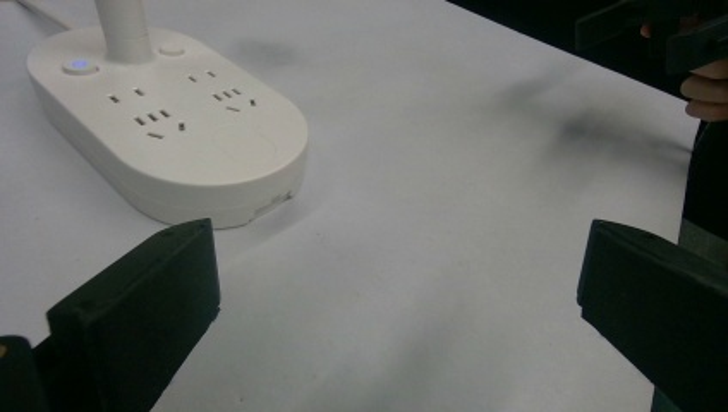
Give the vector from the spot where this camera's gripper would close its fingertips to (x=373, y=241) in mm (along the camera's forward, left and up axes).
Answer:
(84, 5, -11)

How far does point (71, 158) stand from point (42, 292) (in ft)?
0.271

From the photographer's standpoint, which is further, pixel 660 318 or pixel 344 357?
pixel 344 357

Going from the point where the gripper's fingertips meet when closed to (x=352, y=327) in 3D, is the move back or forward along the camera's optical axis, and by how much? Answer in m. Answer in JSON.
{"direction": "forward", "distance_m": 0.047}

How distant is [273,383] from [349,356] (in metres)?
0.031

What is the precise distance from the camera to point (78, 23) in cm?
29.6

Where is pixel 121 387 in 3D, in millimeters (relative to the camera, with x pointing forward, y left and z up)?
(57, 38, -28)

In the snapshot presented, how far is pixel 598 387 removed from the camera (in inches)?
6.43

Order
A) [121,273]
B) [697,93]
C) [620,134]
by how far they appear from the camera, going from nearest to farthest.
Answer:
1. [121,273]
2. [697,93]
3. [620,134]

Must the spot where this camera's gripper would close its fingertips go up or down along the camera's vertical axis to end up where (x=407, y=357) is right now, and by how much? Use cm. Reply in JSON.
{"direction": "down", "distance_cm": 5.6}

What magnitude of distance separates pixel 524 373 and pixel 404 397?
0.187 ft

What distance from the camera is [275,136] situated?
195mm

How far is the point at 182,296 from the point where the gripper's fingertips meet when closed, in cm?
6.2

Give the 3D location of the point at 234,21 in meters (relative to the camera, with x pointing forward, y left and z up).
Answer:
(0.359, 0.126, 0.179)

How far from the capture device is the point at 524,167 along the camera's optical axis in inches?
11.05

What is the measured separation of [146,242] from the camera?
0.075 m

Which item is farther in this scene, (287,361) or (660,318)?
(287,361)

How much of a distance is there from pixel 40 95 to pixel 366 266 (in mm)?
196

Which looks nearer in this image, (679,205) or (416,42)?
(679,205)

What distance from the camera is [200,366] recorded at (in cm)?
13.7

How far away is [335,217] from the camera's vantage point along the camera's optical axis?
0.205 meters

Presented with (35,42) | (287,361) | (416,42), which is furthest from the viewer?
(416,42)

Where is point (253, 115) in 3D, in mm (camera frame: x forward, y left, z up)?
(204, 61, 50)

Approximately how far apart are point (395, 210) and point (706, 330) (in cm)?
16.4

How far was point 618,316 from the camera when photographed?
0.076 metres

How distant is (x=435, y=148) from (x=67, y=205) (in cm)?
22.1

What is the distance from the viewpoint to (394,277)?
0.603ft
